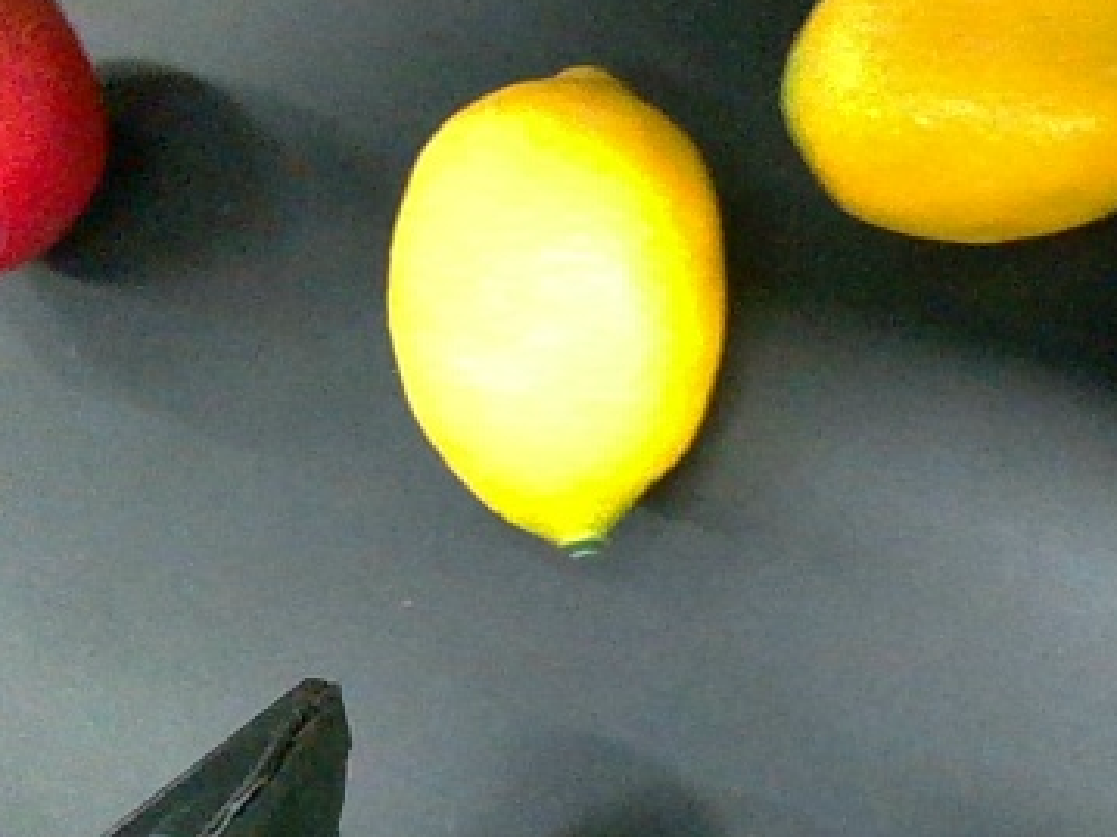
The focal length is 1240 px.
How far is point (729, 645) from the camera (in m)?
0.259
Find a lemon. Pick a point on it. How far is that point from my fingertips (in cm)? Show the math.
Where the fingertips would meet: at (837, 732), depth ≈ 10.0 cm
Lemon: at (558, 300), depth ≈ 21.9 cm
Forward = object depth - fingertip depth = 21.9 - 10.0 = 11.9 cm
Right of the fingertips ≈ -4.0 cm
Down from the fingertips ≈ -5.0 cm
Total distance = sqrt(forward^2 + right^2 + down^2) = sqrt(11.9^2 + (-4.0)^2 + (-5.0)^2) = 13.5 cm
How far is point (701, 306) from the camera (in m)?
0.230
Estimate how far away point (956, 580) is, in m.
0.253
